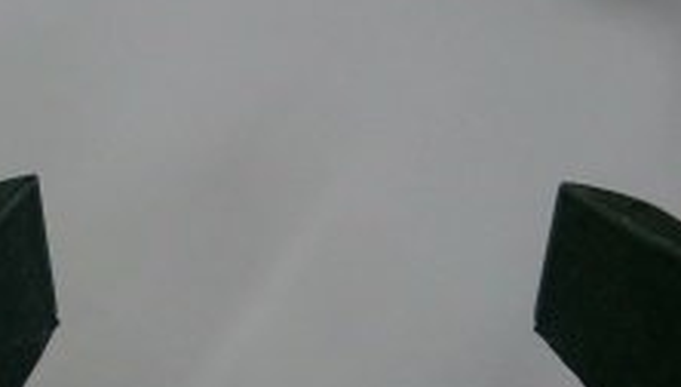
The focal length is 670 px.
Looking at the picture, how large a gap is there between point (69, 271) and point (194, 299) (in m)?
0.041

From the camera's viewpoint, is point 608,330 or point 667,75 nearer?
point 608,330

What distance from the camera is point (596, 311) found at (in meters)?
0.097

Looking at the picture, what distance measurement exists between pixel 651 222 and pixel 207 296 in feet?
0.468

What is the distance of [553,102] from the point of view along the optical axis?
0.255 m

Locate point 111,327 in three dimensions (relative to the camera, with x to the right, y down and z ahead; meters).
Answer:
(-0.070, 0.041, 0.196)

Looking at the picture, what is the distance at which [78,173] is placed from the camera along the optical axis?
0.698ft

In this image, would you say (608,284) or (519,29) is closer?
(608,284)

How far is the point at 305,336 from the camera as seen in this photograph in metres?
0.205

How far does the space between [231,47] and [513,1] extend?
0.366 ft

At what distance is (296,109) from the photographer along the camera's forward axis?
0.767 ft

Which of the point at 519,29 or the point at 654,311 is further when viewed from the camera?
the point at 519,29

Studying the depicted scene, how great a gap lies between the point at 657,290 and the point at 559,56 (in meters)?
0.194

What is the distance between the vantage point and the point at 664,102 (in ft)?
0.871

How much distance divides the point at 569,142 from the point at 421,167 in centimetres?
5.6

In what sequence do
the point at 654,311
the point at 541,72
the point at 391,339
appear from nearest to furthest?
the point at 654,311
the point at 391,339
the point at 541,72

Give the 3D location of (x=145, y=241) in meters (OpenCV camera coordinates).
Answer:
(-0.063, 0.015, 0.208)

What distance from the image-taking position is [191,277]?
0.207 m

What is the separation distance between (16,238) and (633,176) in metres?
0.219

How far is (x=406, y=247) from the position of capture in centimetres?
22.4

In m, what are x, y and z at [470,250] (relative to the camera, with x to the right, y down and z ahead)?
(0.042, 0.019, 0.227)

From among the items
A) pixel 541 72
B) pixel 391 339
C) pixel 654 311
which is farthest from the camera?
pixel 541 72

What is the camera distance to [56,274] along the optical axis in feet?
0.652
